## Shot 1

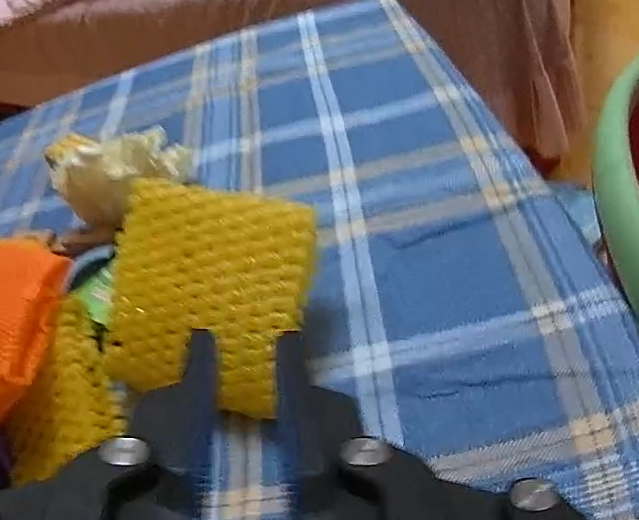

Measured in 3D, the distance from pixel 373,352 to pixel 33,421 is 5 inches.
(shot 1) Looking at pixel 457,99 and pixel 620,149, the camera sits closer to pixel 620,149.
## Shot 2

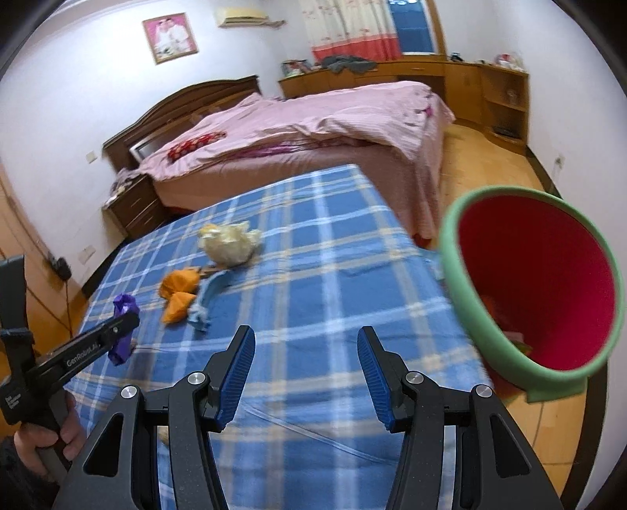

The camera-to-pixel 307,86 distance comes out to 105 inches.
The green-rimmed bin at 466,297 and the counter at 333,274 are 5 inches apart.
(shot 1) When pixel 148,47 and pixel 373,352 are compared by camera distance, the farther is pixel 148,47.
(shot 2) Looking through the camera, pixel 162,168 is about 58 inches away.
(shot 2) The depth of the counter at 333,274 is 9 inches.
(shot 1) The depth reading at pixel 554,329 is 7 inches.
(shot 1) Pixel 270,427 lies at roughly 7 inches from the camera.
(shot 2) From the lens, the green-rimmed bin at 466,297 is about 6 inches away.
